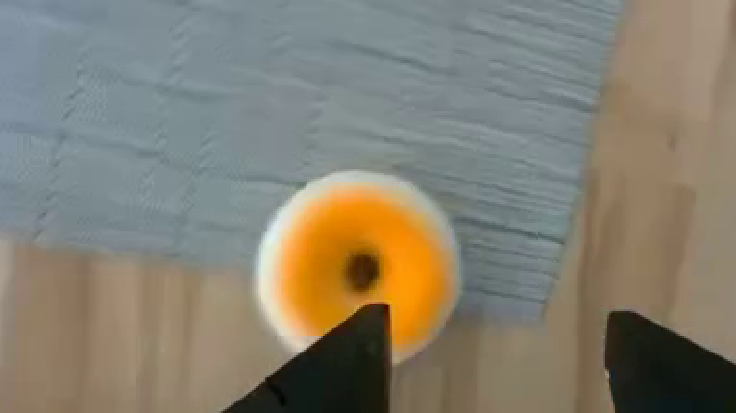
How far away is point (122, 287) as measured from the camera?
0.17 meters

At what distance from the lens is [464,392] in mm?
184

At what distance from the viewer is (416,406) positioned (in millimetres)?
183

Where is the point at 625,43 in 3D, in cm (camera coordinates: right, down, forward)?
(7.6, -4.8, 17.7)

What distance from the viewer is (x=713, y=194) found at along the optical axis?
186 mm

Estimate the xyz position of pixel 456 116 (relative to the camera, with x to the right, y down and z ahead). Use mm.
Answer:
(25, -25, 174)

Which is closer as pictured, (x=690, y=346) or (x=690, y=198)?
(x=690, y=346)

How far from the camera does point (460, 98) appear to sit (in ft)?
0.57

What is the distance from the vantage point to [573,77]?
0.578 ft

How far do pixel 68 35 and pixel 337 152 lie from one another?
0.229 feet

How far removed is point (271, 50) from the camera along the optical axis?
0.17 m

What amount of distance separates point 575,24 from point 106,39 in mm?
124

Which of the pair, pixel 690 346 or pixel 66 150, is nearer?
pixel 690 346

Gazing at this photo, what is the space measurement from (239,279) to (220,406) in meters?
0.04

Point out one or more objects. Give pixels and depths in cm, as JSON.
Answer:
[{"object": "orange donut", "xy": [358, 266], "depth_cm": 16.9}]

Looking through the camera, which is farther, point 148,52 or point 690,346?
point 148,52

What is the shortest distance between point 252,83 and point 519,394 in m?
0.12

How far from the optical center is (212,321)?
17.3 centimetres
